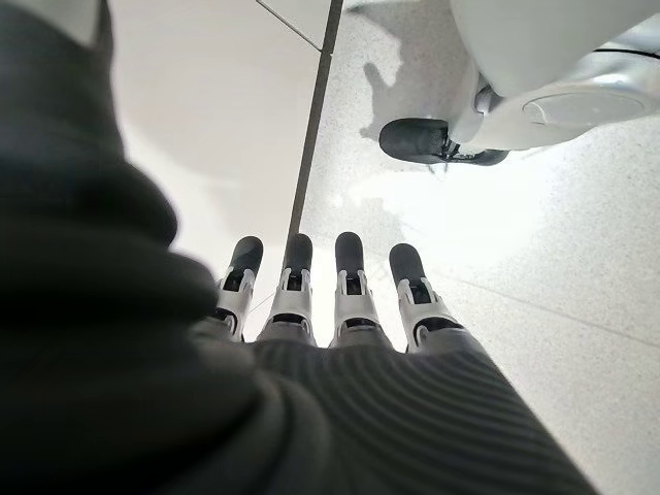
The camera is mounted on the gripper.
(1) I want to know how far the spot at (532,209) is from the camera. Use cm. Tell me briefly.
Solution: I'd estimate 42.4 cm.
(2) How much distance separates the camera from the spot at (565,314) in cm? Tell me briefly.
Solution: 43.6 cm, roughly.
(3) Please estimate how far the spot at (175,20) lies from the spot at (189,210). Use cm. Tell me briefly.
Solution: Around 14.9 cm, point to point.
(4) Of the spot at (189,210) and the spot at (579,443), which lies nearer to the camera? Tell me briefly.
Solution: Going with the spot at (189,210).
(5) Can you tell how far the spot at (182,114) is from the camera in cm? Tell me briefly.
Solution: Depth: 25.3 cm.
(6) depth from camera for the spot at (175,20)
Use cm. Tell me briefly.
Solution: 22.2 cm.
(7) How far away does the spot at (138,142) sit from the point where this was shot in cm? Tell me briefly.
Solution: Maybe 22.7 cm.
